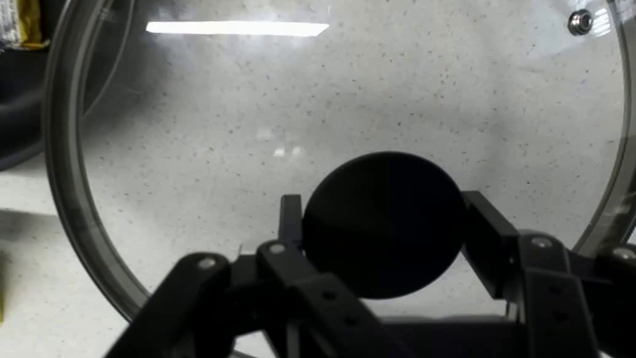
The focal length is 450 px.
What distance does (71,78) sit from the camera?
0.19 meters

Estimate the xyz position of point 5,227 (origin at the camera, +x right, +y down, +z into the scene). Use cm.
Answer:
(-24.7, 3.9, 34.5)

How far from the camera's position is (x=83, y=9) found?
184 millimetres

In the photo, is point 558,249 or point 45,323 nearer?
point 558,249

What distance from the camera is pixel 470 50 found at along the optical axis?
0.31m

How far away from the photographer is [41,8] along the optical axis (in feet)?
0.87

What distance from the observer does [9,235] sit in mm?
348

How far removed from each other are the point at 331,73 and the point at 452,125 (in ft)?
0.32

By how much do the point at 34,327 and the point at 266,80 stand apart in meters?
0.31

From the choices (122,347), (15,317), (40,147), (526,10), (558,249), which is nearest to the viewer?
(122,347)

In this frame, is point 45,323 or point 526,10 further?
point 45,323

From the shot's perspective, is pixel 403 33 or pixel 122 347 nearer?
pixel 122 347

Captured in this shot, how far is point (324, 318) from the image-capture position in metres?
0.09

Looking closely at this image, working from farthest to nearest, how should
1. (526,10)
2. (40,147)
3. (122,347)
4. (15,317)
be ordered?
(15,317) > (526,10) > (40,147) > (122,347)

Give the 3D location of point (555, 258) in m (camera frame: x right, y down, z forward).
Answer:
(0.062, 0.021, 0.122)

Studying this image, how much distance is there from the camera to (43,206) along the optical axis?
33.9cm

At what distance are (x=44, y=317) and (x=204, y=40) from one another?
284 mm

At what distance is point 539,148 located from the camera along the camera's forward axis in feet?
1.13

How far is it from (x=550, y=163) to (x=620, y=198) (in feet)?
0.40

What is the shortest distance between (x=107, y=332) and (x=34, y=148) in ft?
0.68

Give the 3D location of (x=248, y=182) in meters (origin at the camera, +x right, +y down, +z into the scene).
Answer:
(-0.053, 0.003, 0.341)

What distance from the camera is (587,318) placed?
0.09 m

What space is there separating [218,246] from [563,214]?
27.9 centimetres
